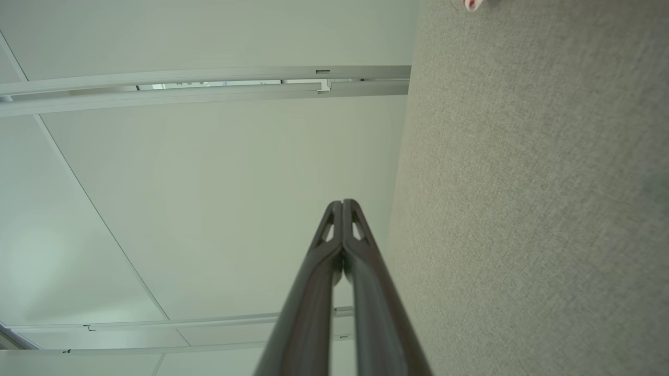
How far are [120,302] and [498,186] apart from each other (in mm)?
1380

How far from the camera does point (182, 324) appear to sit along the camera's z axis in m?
1.11

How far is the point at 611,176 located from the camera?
0.359ft

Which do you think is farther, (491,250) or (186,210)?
(186,210)

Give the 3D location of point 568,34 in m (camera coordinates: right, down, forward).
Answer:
(0.119, -0.077, 0.123)

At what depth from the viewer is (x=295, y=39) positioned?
0.62m

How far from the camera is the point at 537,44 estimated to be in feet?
0.47

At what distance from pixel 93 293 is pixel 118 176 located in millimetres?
609

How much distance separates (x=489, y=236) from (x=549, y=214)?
5.5 cm

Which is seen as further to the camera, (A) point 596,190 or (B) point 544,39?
(B) point 544,39

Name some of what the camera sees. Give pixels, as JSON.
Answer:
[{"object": "red-white scrap", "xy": [472, 4]}]

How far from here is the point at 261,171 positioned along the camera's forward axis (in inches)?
30.62

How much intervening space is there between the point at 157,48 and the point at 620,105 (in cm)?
80.7

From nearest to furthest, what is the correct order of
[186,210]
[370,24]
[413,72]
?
[413,72] → [370,24] → [186,210]

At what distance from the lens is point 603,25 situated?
0.348 feet

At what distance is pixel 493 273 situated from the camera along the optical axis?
0.625 ft

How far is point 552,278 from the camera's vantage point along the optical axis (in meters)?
0.14

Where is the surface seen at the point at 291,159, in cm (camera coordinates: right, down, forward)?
(-12.7, -8.1, 76.9)
